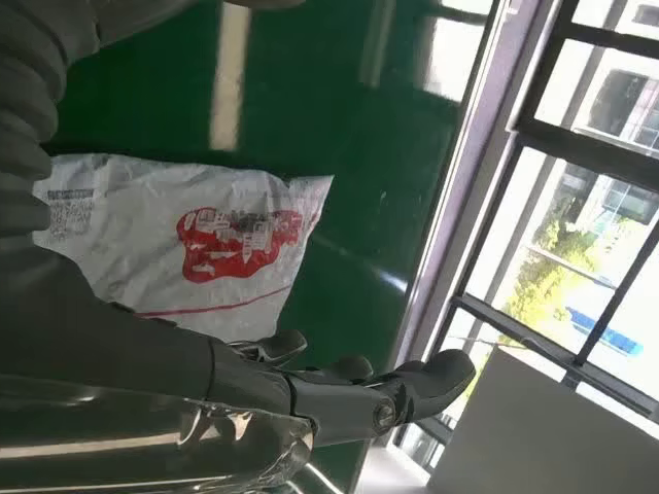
1. The surface at [424, 113] nearer to the lens than the surface at [559, 245]? Answer in JSON.
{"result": true}
2. Would the surface at [413, 139] be farther from the viewpoint than the surface at [573, 353]? Answer in JSON.
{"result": false}
3. Distance, the surface at [424, 113] to the surface at [413, 139]? Use millimetres. Answer in JSON.
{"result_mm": 42}
4. From the camera, how far is the surface at [555, 251]? Use millimetres. Answer in JSON.
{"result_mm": 2600}
5. Is the surface at [278, 41] farther from the camera than the surface at [460, 54], or is it the other way around? Answer in JSON.
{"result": "surface at [460, 54]"}
